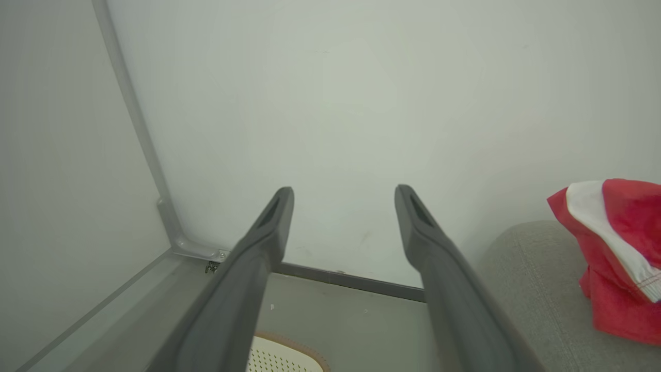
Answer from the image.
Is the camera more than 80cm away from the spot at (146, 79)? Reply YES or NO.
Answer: NO.
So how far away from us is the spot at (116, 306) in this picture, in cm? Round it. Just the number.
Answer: 64
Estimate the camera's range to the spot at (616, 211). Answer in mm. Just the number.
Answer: 229
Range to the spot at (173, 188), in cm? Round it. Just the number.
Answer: 76
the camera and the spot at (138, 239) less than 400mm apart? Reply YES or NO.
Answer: NO.
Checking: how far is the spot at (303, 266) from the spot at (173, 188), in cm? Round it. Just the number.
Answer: 45
